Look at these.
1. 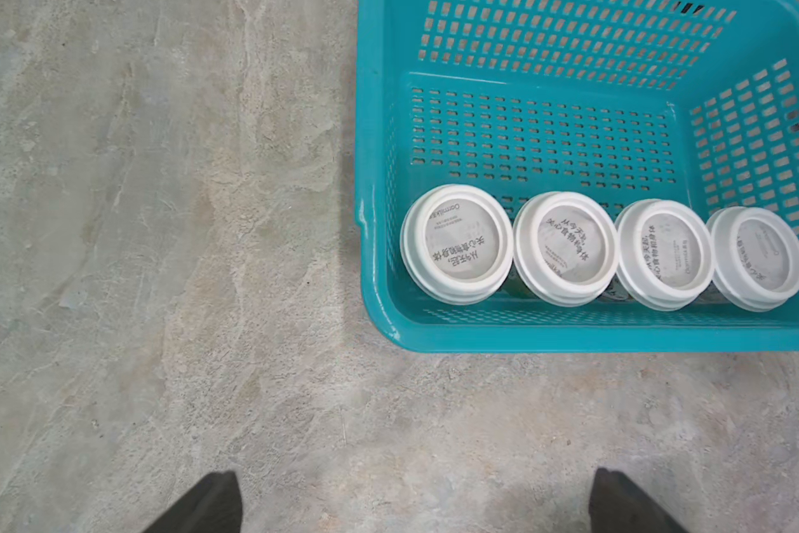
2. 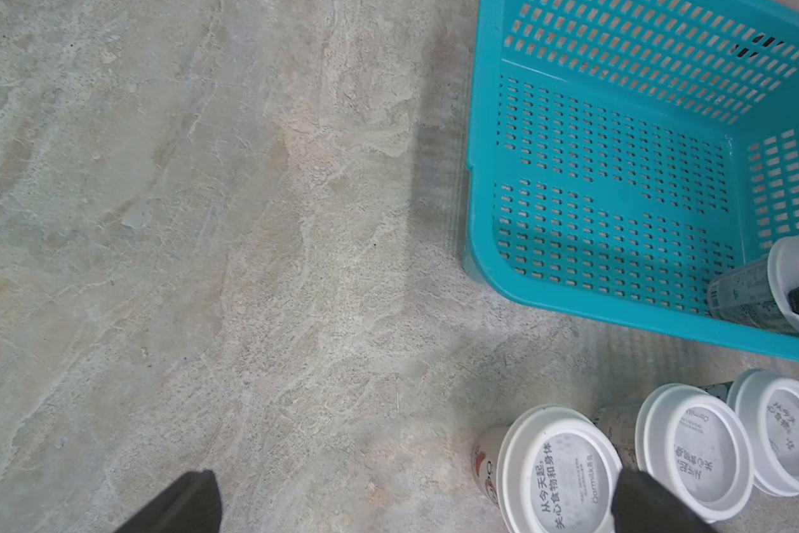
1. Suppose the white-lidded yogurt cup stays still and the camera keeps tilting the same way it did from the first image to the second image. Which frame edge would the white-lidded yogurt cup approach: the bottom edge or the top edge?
The bottom edge
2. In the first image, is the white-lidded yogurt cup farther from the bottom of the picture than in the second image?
Yes
